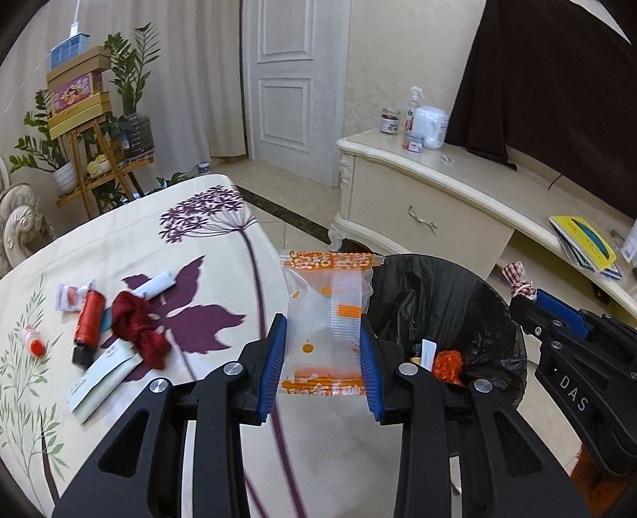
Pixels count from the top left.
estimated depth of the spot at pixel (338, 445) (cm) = 11.4
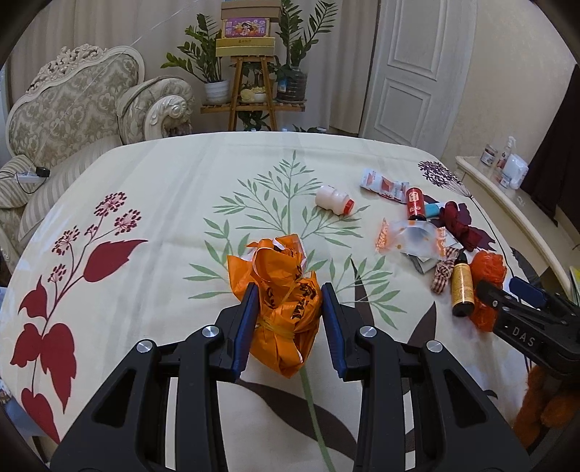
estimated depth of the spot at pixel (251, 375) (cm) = 12.4
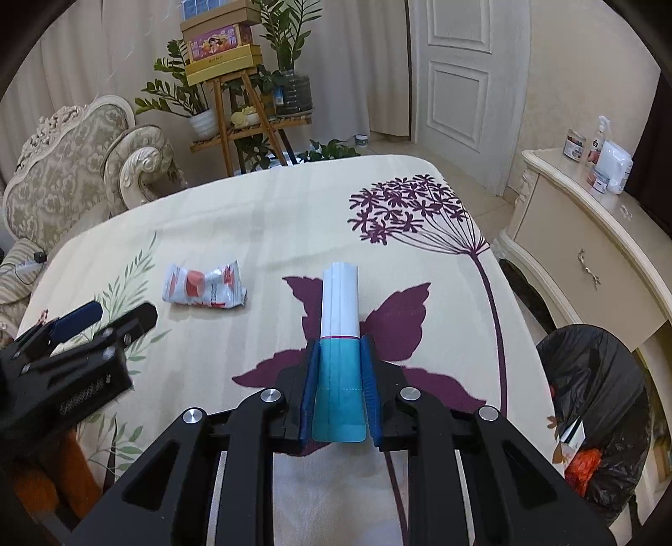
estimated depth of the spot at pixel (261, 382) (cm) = 13.5
